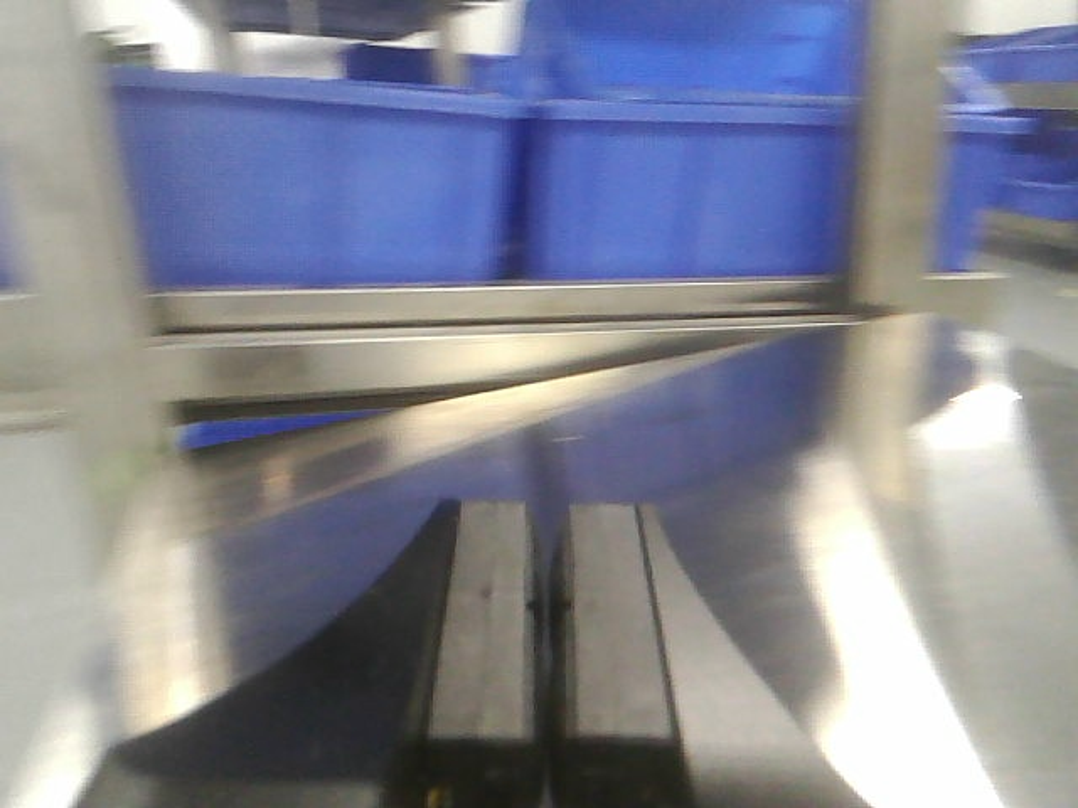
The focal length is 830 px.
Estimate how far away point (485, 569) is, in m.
0.097
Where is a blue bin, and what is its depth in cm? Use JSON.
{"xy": [266, 180], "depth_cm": 62.8}
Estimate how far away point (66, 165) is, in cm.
50.5
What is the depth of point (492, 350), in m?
0.649
